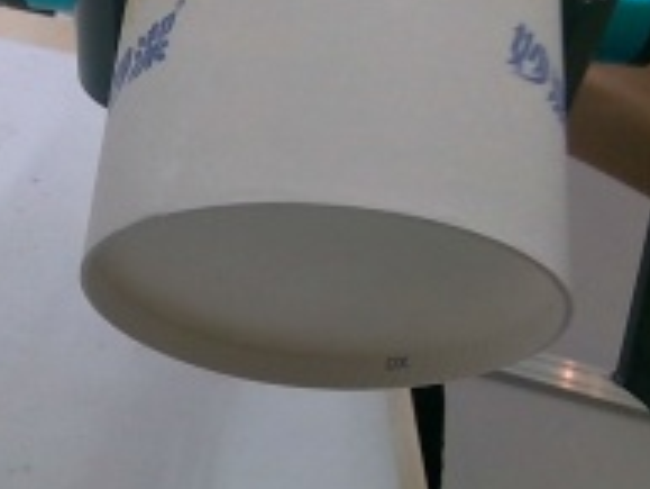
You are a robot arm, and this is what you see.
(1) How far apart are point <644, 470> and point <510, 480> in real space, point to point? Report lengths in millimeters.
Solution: Approximately 262mm.
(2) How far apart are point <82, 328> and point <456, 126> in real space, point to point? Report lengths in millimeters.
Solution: Approximately 223mm.
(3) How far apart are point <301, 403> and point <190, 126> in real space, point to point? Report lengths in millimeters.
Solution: Approximately 208mm.
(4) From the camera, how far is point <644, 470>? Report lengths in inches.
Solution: The camera is 50.1in from point <644, 470>.
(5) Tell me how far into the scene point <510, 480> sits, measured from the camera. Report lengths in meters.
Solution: Somewhere near 1.156m.
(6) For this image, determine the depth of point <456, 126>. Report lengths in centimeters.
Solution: Roughly 8.5cm.
